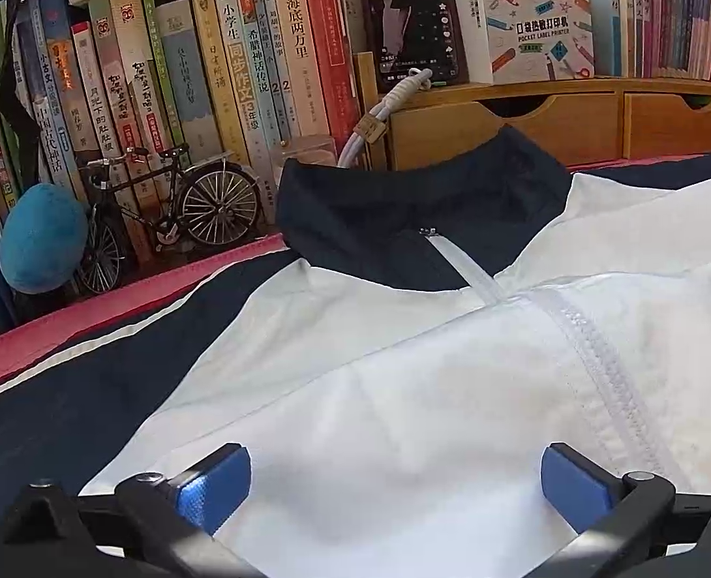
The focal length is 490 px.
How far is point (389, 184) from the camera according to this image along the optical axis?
0.326 meters

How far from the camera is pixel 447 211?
0.318 metres

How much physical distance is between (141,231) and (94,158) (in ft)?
0.234

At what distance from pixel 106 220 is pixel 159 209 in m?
0.043

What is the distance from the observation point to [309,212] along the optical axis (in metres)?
0.285

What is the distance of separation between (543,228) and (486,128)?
0.142 metres

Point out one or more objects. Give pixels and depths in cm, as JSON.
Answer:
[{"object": "books", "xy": [146, 79], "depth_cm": 32.4}]

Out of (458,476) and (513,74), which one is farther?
(513,74)

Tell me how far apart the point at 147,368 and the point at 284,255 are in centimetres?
9.9

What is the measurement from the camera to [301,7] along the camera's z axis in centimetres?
33.2

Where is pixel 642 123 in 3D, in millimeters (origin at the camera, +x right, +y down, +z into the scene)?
(275, -170, 400)

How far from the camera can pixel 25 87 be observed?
0.279m

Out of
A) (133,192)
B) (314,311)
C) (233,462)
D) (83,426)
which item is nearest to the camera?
(233,462)

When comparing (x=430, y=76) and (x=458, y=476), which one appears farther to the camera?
(x=430, y=76)

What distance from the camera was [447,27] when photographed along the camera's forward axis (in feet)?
1.205

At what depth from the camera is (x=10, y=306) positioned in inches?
12.42

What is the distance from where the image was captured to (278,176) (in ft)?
1.233

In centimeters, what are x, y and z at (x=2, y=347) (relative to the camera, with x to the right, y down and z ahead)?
(-26.2, 3.5, 29.0)
